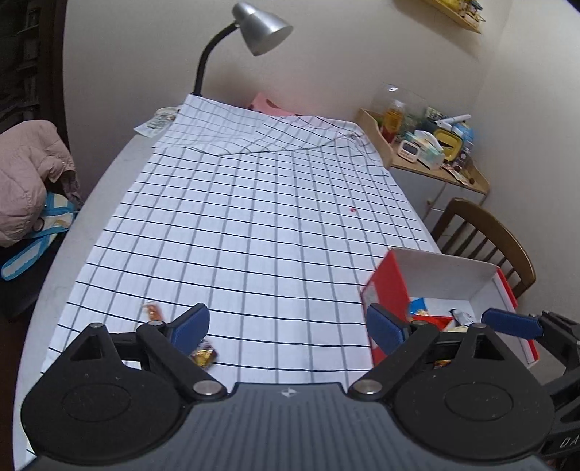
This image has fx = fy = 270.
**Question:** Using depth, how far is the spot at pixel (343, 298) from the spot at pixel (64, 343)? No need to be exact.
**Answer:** Roughly 42 centimetres in a straight line.

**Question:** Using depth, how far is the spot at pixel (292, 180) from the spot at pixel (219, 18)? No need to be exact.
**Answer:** Roughly 67 centimetres in a straight line.

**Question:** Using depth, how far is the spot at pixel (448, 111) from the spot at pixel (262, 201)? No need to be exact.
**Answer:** Roughly 108 centimetres in a straight line.

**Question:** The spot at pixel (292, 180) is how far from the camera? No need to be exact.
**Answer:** Roughly 64 centimetres.

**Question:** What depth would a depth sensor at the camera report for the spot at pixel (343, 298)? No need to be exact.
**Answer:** 42 centimetres, roughly.

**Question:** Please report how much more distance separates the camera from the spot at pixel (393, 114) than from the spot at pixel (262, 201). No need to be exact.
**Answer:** Estimated 30 centimetres.

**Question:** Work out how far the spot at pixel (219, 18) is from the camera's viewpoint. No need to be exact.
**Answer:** It's 70 centimetres away.

